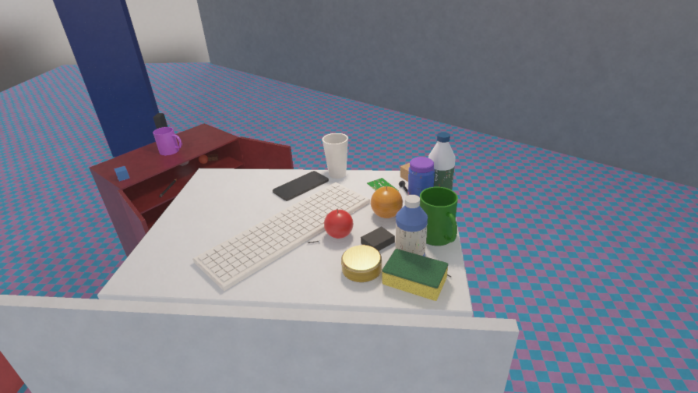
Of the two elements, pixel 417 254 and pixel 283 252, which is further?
pixel 283 252

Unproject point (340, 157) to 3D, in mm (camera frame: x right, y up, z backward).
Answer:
(-25, 107, -1194)

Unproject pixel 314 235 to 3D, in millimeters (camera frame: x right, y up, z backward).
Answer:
(-81, -91, -1009)

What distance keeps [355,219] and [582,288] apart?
1.444 meters

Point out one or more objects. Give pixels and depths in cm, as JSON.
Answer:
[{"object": "bottle", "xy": [411, 227], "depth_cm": 86.5}, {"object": "cup", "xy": [336, 154], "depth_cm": 118.5}, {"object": "can", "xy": [361, 263], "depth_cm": 87.4}, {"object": "box", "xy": [378, 238], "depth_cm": 96.2}]

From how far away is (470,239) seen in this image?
2306 mm

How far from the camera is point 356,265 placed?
34.27 inches

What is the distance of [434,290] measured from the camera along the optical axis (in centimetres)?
81.1

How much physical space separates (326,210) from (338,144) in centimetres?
20.3

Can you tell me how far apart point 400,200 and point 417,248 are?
0.546 feet

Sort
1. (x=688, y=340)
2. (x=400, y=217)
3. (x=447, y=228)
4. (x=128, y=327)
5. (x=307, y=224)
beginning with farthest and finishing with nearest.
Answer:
(x=688, y=340)
(x=307, y=224)
(x=447, y=228)
(x=400, y=217)
(x=128, y=327)

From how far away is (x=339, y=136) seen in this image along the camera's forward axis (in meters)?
1.224

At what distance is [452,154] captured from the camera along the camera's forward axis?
1.018 m

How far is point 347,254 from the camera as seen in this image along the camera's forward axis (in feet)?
2.953

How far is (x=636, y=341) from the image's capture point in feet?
5.645

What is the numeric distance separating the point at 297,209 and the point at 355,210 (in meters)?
0.146

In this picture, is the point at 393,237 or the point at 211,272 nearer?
the point at 211,272

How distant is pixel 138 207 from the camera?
1743mm
